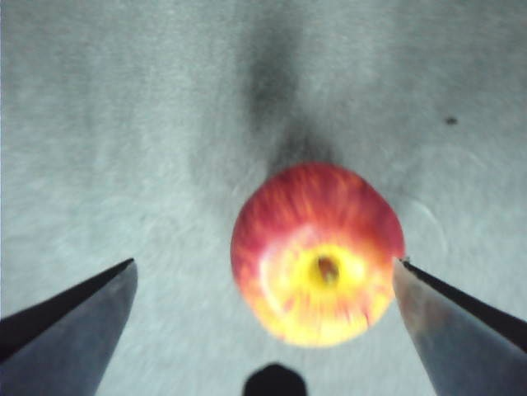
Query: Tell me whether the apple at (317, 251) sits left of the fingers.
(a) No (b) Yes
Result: (a) No
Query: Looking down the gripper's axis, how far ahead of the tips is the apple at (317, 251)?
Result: 0.6 cm
